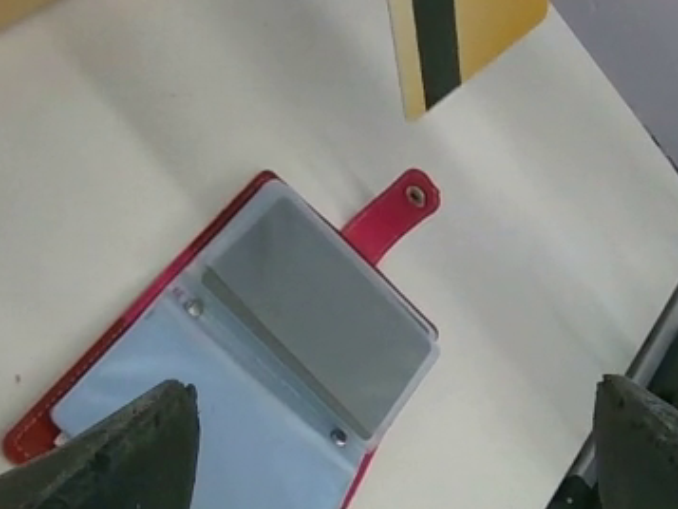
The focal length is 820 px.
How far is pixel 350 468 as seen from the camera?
0.968 feet

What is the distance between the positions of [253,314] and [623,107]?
39.3cm

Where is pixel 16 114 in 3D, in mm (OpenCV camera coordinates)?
(-111, -48, 296)

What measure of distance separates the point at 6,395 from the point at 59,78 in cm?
12.5

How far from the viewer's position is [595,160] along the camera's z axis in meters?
0.521

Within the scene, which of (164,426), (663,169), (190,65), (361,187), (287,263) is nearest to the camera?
(164,426)

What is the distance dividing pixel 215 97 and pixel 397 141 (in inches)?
3.94

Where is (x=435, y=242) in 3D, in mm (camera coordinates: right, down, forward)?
(47, -6, 392)

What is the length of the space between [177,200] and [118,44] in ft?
0.233

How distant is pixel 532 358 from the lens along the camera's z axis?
394 millimetres

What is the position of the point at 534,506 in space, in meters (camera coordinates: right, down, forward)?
(0.086, 0.110, 0.348)

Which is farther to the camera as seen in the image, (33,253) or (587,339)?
(587,339)

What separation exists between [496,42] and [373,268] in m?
0.153

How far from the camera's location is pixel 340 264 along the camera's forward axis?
323 mm

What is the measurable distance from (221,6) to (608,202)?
0.877ft

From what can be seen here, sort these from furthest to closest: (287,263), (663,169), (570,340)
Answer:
(663,169), (570,340), (287,263)

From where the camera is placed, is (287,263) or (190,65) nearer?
(287,263)

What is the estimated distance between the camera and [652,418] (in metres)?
0.112

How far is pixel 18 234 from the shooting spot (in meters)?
0.274

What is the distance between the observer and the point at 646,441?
111 millimetres

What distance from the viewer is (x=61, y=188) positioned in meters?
0.291

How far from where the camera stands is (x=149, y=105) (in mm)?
331

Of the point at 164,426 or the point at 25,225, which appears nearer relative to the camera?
the point at 164,426
